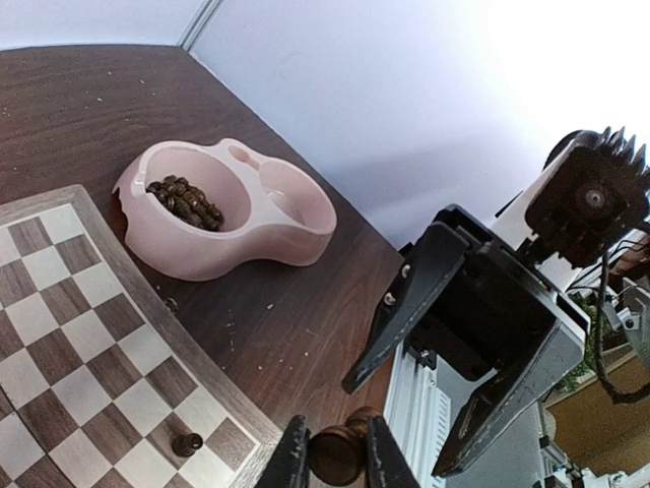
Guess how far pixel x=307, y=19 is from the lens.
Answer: 23.2 inches.
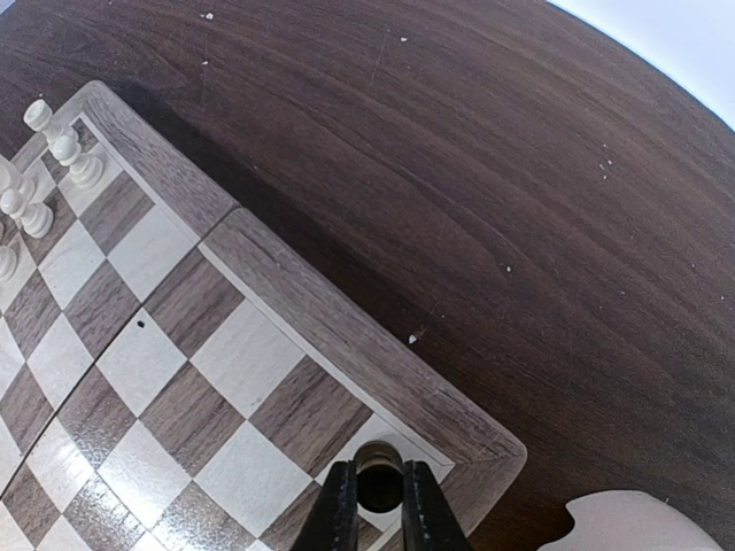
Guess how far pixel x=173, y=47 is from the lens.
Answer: 8.1 inches.
